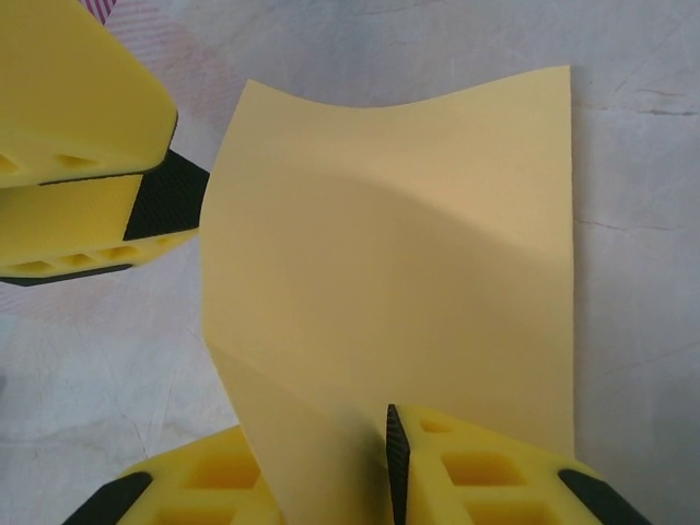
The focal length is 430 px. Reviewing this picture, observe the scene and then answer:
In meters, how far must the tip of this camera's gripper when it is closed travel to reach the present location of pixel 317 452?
0.020

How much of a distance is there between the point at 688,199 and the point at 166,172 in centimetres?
12.2

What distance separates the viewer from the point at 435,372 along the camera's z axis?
0.329 feet

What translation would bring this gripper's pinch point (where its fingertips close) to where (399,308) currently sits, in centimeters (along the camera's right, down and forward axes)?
(1.3, -2.3, 1.9)

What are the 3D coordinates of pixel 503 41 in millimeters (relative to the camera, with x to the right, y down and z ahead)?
(46, -64, 122)

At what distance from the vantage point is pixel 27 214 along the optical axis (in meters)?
0.112

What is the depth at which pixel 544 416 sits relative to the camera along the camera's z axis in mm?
86

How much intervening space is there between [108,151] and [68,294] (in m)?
0.251

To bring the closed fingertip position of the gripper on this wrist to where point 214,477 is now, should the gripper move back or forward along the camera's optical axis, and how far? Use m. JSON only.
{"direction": "back", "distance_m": 0.023}

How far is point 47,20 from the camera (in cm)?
6.5

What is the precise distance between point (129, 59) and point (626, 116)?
0.338 feet

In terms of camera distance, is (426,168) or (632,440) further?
(426,168)

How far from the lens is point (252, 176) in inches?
6.80

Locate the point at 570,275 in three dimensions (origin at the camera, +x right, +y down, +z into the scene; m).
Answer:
(0.049, 0.002, 0.092)

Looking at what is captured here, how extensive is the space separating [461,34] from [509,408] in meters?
0.111

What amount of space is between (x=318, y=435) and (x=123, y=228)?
0.075 m

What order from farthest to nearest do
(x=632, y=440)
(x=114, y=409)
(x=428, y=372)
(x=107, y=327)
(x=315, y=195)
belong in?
(x=107, y=327) → (x=114, y=409) → (x=315, y=195) → (x=428, y=372) → (x=632, y=440)

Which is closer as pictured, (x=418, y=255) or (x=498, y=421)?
(x=498, y=421)

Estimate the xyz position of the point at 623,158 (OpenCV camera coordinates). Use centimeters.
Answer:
(6.1, -2.3, 9.3)

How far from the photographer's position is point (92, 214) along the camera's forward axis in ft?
0.369

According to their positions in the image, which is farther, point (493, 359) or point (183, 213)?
point (183, 213)

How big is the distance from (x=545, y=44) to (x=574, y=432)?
97 mm

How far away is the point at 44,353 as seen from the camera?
0.901ft

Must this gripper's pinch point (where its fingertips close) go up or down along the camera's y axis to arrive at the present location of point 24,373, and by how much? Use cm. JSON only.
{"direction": "down", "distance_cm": 3.8}

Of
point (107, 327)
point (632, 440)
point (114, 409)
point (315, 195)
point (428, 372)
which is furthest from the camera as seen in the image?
point (107, 327)

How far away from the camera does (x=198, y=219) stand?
0.377 ft

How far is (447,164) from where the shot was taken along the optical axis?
0.117 meters
